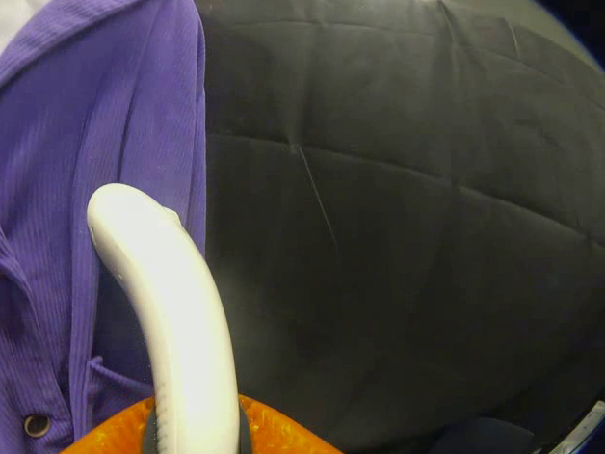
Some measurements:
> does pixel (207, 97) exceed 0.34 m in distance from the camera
Yes
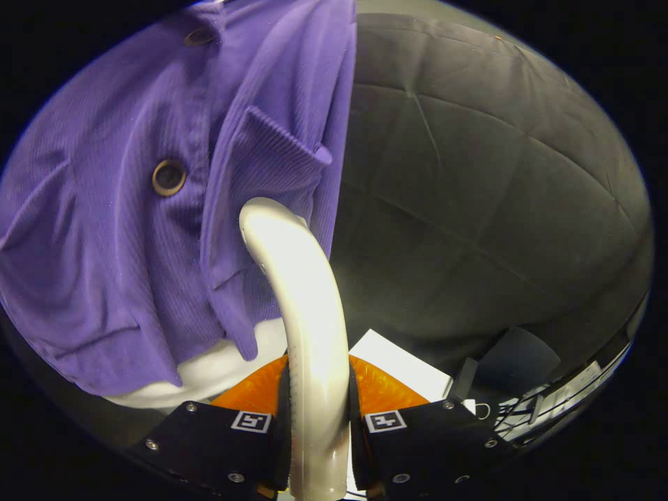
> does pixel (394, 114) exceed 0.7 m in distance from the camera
No
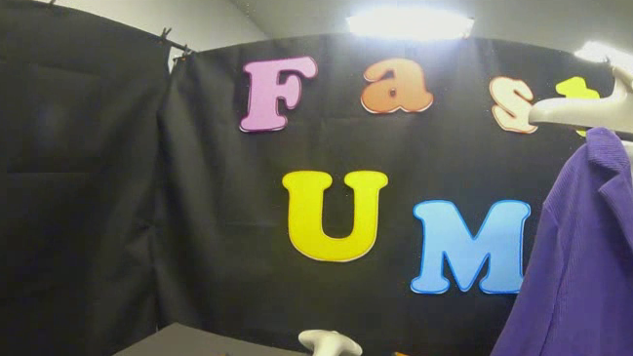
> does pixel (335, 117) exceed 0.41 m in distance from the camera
Yes
